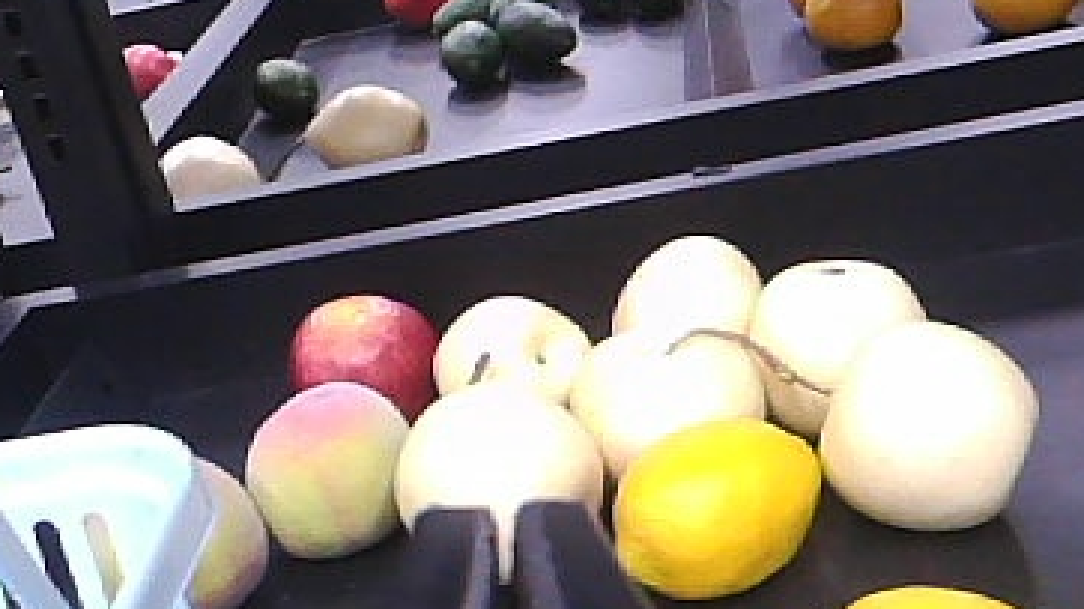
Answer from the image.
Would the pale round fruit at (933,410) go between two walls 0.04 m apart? No
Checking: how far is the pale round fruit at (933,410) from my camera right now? 0.554 m
